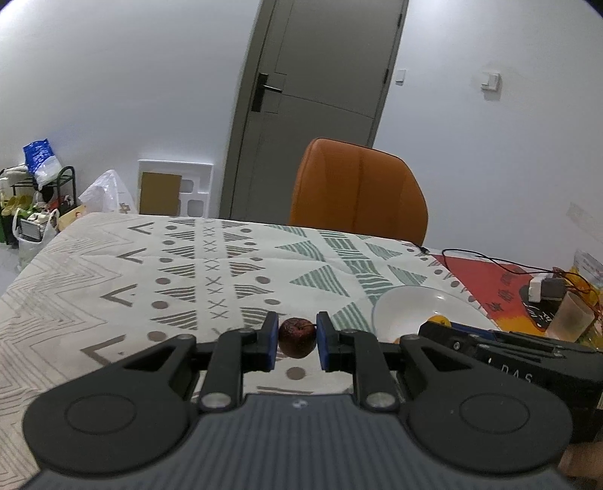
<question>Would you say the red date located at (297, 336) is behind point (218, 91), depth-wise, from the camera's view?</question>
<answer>No.</answer>
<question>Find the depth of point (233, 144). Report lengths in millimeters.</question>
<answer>1537 millimeters.</answer>
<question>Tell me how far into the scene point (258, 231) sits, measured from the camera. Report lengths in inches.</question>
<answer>19.0 inches.</answer>
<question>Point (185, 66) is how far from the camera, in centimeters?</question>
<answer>123.6 centimeters.</answer>
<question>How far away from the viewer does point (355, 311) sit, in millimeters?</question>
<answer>344 millimeters.</answer>
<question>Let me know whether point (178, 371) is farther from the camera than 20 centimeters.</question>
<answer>No.</answer>
